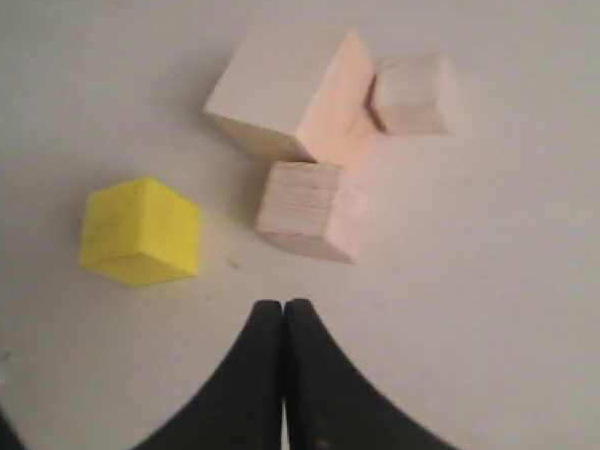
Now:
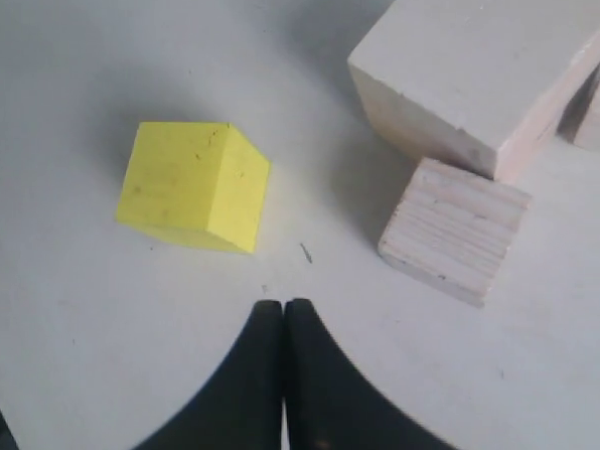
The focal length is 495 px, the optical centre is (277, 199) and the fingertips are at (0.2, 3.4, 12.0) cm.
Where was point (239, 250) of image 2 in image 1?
[183, 273]
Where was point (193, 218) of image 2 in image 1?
[130, 245]
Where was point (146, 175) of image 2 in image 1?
[96, 228]
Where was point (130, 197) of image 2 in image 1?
[87, 247]
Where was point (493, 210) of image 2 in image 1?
[320, 181]
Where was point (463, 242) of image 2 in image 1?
[305, 207]
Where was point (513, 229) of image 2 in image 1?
[334, 189]
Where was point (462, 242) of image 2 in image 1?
[305, 207]
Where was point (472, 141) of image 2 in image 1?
[285, 136]
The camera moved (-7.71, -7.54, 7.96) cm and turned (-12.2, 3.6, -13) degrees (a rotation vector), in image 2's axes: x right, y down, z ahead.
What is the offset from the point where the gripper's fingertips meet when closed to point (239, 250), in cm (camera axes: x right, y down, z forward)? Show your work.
Match in image 1: (183, 273)
Lens distortion: small
With the camera's turn undone = (183, 273) rotated by (12.2, -3.6, 13) degrees = (149, 141)
Disparity in y = 141 - 250 = -109 px
Pixels from centre = 141 - 199 = -58 px
Depth = (focal length * move down - pixels from centre * move ahead) / disparity = (495 * (-7.54) - (-58) * 7.96) / (-109) = (-3732.3 - (-461.68)) / (-109) = -3270.62 / (-109) = 30.0 cm
Right of the camera = (x - centre x) * depth / focal length = (239 - 277) * 30.0 / 495 = -2.3 cm
Down from the camera = (y - centre y) * depth / focal length = (250 - 199) * 30.0 / 495 = 3.1 cm
From the fingertips = (right, down, depth) - fingertips = (-2.3, 3.1, 30.0) - (0.2, 3.4, 12.0) = (-2.5, -0.3, 18.0) cm
Between the fingers? no
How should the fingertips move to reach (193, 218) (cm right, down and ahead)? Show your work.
Match in image 1: (130, 245)
Lens distortion: small
With the camera's turn undone = (130, 245) rotated by (12.2, -3.6, 13) degrees = (99, 101)
Disparity in y = 101 - 218 = -117 px
Pixels from centre = 101 - 199 = -98 px
Depth = (focal length * move down - pixels from centre * move ahead) / disparity = (495 * (-7.54) - (-98) * 7.96) / (-117) = (-3732.3 - (-780.08)) / (-117) = -2952.22 / (-117) = 25.2 cm
Right of the camera = (x - centre x) * depth / focal length = (193 - 277) * 25.2 / 495 = -4.3 cm
Down from the camera = (y - centre y) * depth / focal length = (218 - 199) * 25.2 / 495 = 1.0 cm
From the fingertips = (right, down, depth) - fingertips = (-4.3, 1.0, 25.2) - (0.2, 3.4, 12.0) = (-4.5, -2.4, 13.2) cm
Between the fingers? no
